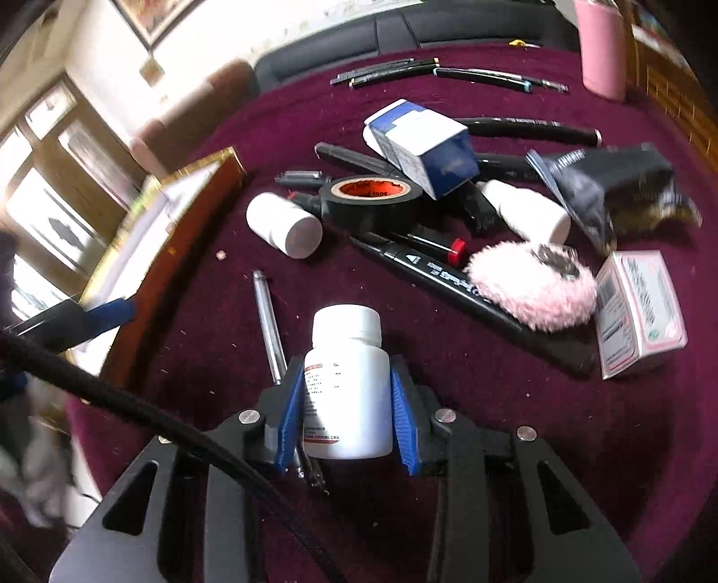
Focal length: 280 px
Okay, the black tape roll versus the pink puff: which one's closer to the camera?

the pink puff

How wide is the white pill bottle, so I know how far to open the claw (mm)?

approx. 32 mm

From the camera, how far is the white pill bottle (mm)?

approx. 93 mm

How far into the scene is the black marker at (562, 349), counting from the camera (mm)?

approx. 87 mm

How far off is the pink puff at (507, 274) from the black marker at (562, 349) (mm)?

approx. 42 mm

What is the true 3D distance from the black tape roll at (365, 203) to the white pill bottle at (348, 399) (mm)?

approx. 97 mm

